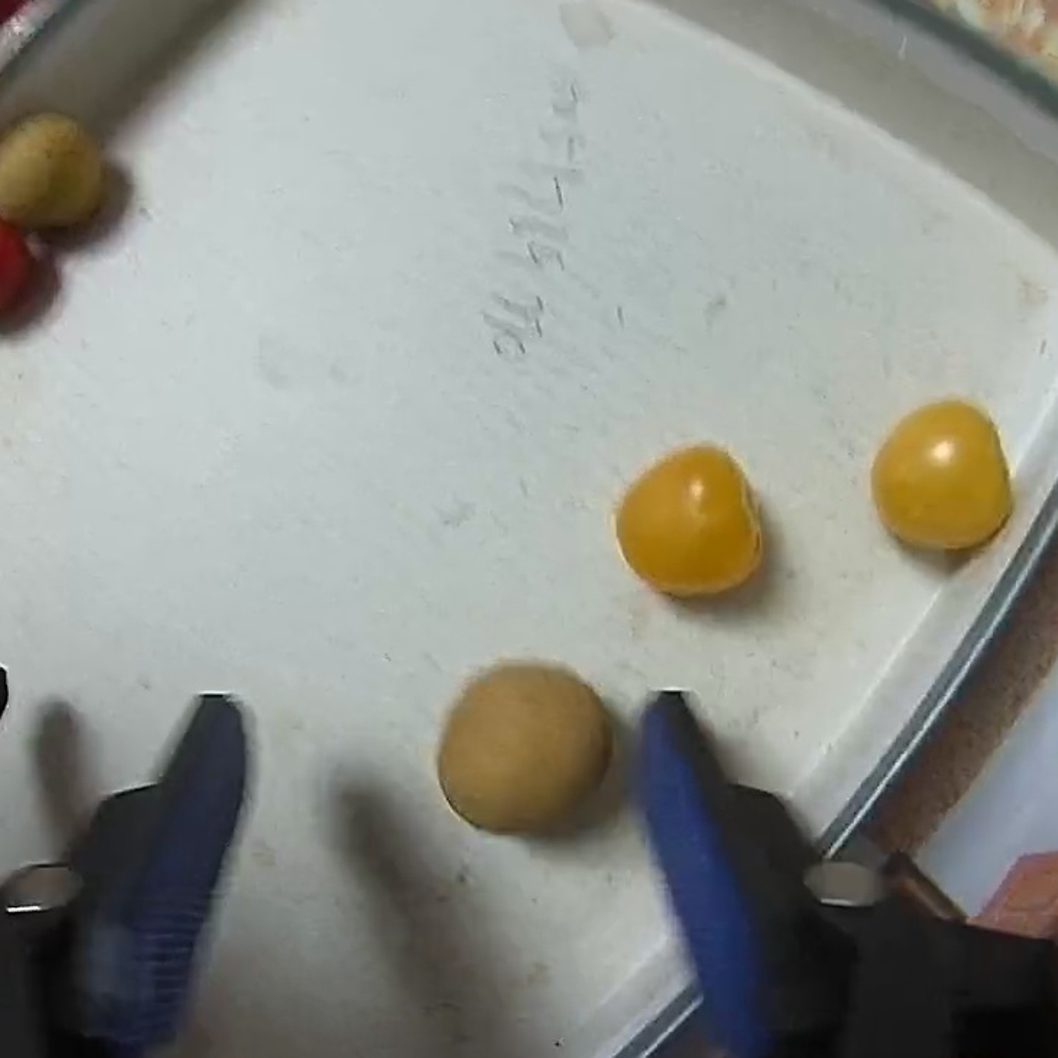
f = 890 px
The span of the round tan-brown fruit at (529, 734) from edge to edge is 0.9 inches.
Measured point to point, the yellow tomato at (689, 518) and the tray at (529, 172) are 3.0 inches apart.
